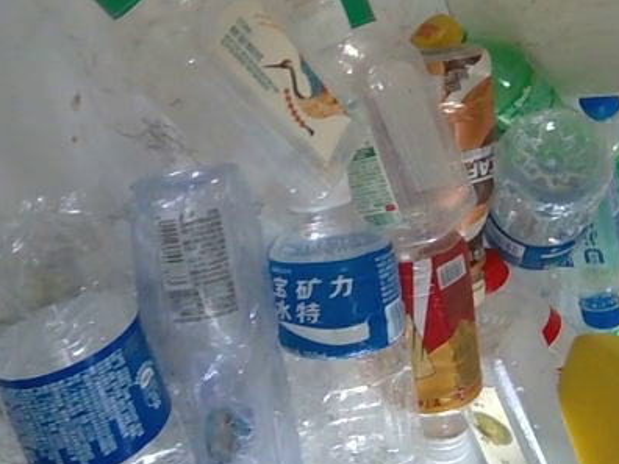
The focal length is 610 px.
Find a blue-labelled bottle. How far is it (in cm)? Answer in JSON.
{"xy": [97, 364], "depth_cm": 19.8}
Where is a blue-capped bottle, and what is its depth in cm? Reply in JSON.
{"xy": [333, 267], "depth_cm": 27.5}
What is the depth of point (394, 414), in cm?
29.2
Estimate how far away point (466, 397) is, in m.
0.332
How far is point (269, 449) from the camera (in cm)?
25.6
